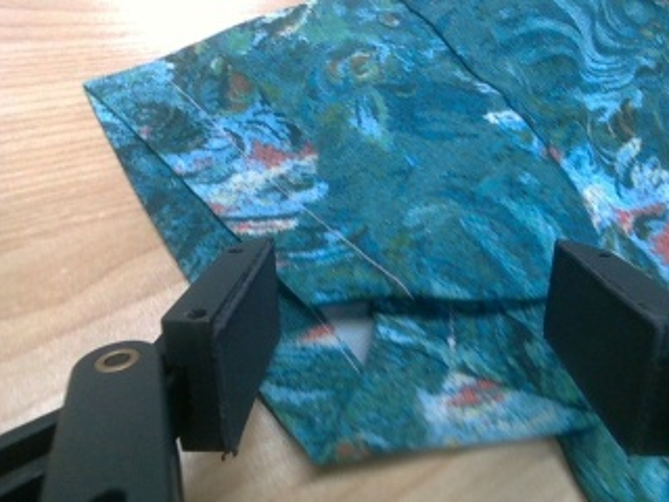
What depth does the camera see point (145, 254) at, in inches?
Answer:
4.5 in
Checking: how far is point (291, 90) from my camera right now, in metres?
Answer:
0.147 m
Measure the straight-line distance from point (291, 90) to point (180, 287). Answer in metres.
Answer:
0.074 m
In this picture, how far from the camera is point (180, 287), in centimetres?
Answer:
11.0 cm
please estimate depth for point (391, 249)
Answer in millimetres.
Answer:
121 mm
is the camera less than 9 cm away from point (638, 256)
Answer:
no
